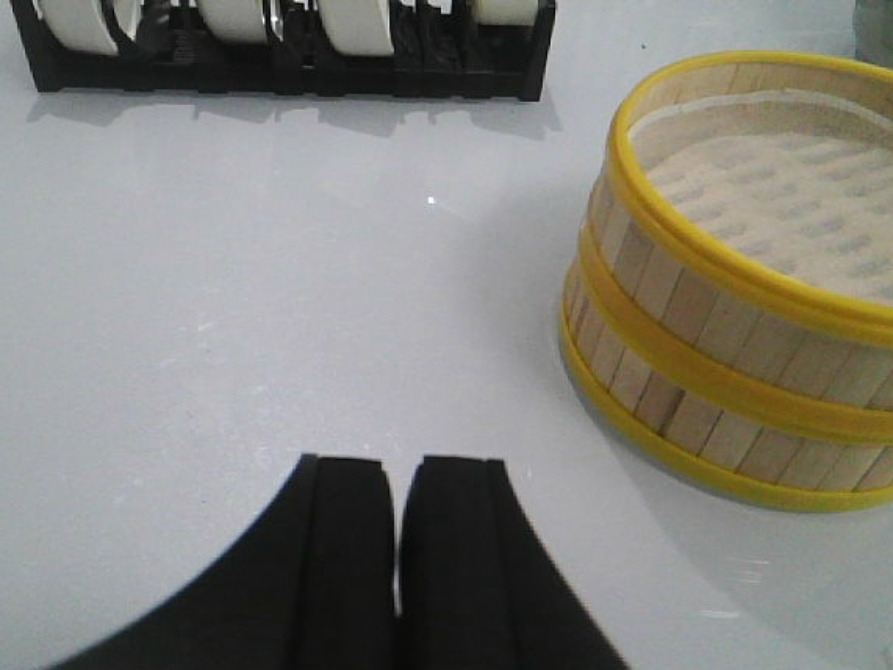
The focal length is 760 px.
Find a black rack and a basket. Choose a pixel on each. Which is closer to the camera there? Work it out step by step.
Black rack: at (449, 55), depth ≈ 63.3 cm
Basket: at (731, 298), depth ≈ 31.2 cm
Comparison: 31.2 < 63.3
Answer: basket
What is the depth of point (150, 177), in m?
0.534
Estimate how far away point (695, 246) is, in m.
0.315
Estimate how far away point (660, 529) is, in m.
0.364
